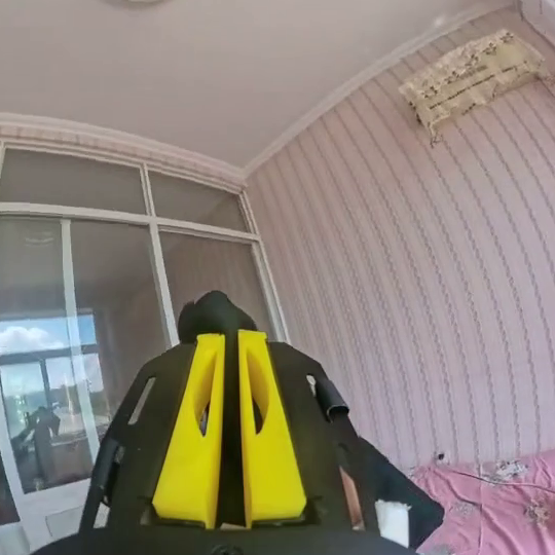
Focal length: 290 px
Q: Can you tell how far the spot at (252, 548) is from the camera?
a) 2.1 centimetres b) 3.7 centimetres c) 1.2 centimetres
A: b)
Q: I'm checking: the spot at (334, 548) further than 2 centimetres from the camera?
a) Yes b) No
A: a)
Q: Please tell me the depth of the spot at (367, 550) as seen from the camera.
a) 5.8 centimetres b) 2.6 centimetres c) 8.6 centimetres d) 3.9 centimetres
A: d)
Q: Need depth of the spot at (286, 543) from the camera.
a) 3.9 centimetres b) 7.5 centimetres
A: a)
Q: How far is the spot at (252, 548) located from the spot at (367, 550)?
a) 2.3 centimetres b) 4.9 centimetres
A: a)
